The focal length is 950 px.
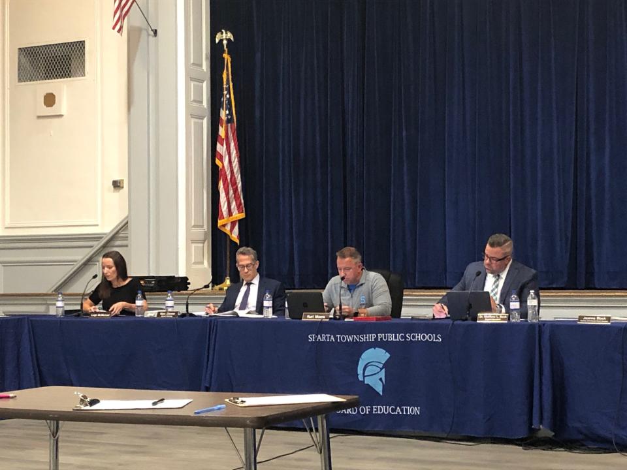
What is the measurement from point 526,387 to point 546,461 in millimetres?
466

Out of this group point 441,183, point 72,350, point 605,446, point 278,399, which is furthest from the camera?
point 441,183

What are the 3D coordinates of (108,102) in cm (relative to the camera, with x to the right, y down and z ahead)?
(-231, -149, 1073)

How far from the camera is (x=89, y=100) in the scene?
1082 cm

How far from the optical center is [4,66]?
36.9 feet

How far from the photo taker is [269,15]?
34.1 feet

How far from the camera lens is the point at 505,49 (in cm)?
937

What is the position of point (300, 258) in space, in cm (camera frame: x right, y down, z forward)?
(-14, 25, 1019)

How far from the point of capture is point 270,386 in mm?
5926

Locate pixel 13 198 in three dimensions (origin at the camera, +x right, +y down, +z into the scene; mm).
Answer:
(-3538, -427, 11203)

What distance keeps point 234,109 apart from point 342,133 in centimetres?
119

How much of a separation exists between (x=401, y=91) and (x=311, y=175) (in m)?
1.31

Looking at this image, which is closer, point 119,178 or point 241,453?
point 241,453

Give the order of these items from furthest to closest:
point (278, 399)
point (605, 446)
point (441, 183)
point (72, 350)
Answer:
point (441, 183), point (72, 350), point (605, 446), point (278, 399)

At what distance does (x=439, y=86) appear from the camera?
968 cm

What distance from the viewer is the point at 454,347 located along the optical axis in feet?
17.8

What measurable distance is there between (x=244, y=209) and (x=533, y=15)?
361cm

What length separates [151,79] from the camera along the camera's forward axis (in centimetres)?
997

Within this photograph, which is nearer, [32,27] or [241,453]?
[241,453]

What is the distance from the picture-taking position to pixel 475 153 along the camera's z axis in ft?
31.2

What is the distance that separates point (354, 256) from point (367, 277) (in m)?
0.20

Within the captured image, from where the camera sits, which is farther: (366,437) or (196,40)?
(196,40)

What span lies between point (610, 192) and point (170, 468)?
18.1 feet
